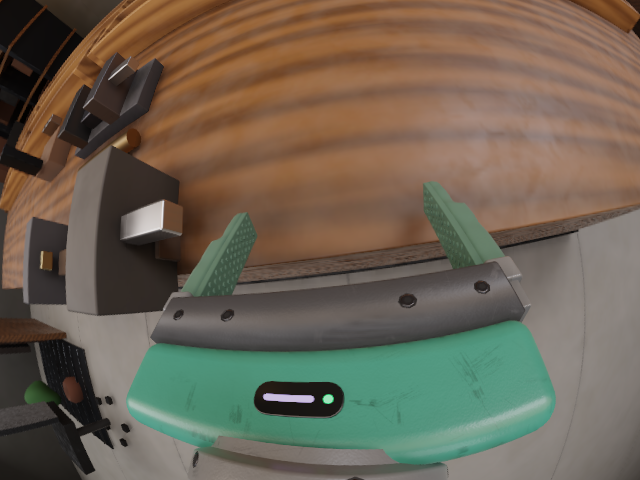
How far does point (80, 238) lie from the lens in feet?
0.388

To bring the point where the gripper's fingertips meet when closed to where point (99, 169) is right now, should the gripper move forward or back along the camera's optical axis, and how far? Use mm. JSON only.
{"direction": "back", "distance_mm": 28}

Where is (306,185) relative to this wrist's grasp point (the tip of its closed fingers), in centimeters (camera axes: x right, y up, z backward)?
(-1.9, 2.1, -2.6)

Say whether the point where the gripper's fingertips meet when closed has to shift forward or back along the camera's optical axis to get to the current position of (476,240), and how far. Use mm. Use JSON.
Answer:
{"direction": "back", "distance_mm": 67}

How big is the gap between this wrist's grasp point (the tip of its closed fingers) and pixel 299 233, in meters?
0.035

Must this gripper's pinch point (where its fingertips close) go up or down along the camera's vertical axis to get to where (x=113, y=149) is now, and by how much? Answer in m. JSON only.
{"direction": "up", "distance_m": 0.047}

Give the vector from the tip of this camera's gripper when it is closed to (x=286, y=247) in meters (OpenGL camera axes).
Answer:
(-0.033, -0.024, -0.022)

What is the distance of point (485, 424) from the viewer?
0.028 m

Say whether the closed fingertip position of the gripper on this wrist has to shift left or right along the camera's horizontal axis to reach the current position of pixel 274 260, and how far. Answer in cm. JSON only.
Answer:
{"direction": "left", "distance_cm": 4.1}

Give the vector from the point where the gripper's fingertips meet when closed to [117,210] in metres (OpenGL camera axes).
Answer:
(-0.152, 0.002, 0.019)

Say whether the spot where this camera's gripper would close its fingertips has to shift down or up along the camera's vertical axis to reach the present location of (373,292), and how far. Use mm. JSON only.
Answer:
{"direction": "down", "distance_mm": 32}

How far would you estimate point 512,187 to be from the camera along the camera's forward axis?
14.3 cm

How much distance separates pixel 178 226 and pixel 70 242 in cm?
10.9

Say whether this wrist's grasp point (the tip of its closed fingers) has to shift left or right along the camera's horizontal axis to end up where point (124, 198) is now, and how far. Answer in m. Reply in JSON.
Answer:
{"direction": "left", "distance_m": 0.152}

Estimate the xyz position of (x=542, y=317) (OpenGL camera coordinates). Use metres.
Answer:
(0.997, -0.347, -0.748)

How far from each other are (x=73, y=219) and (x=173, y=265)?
100 millimetres

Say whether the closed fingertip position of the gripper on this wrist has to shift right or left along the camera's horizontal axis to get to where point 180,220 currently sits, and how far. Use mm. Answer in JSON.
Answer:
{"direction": "left", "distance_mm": 98}

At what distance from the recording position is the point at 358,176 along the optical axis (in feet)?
0.557

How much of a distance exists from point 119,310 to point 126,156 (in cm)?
11.3

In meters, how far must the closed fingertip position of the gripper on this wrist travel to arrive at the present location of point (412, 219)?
0.054
